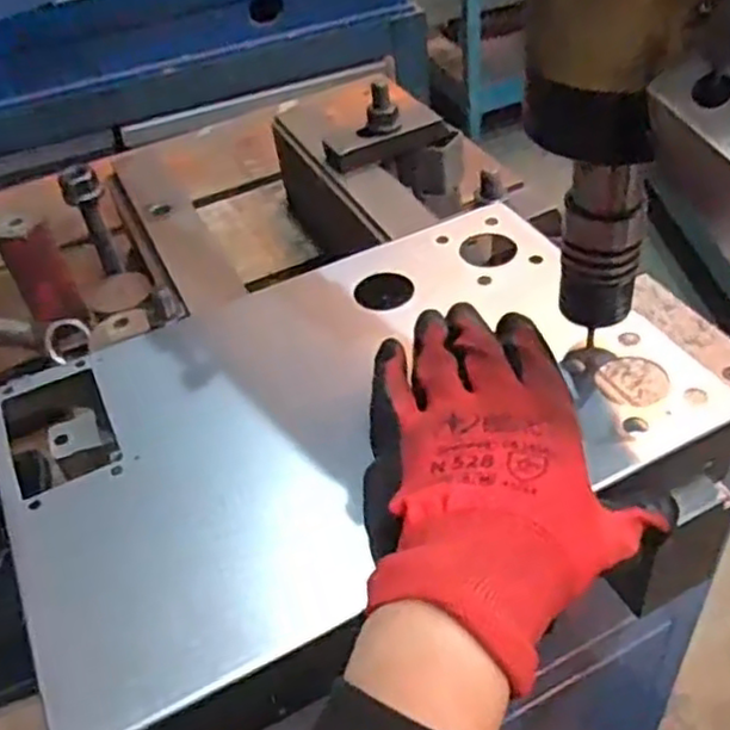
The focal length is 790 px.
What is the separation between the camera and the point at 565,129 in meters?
0.283

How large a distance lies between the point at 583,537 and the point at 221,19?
1.133 m

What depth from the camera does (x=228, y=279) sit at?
52.5 cm

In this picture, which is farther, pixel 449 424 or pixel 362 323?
pixel 362 323

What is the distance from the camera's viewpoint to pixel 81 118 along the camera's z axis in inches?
47.68

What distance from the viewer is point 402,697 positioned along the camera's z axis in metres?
0.233

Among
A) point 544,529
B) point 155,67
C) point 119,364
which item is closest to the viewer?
point 544,529

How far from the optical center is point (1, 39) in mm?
1125

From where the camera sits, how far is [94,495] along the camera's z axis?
1.130 ft

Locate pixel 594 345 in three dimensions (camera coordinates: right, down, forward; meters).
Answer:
(0.111, -0.009, 0.375)

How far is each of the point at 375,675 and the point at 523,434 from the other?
0.337 feet

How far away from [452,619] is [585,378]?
0.158 m

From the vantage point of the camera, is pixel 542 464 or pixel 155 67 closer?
pixel 542 464

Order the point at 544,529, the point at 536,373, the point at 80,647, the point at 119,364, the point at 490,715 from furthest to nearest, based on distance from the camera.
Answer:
the point at 119,364 → the point at 536,373 → the point at 80,647 → the point at 544,529 → the point at 490,715

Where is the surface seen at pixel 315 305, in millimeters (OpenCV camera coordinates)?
(-26, -31, 419)

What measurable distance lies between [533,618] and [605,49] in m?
0.182

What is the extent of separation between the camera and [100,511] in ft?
1.111

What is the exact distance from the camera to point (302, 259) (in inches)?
26.31

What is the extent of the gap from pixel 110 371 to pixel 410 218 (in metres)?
0.252

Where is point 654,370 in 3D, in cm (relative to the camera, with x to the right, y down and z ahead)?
(13.2, 0.2, 35.3)

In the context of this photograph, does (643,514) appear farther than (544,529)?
Yes

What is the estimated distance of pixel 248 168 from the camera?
0.802 metres

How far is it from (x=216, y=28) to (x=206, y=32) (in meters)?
0.016
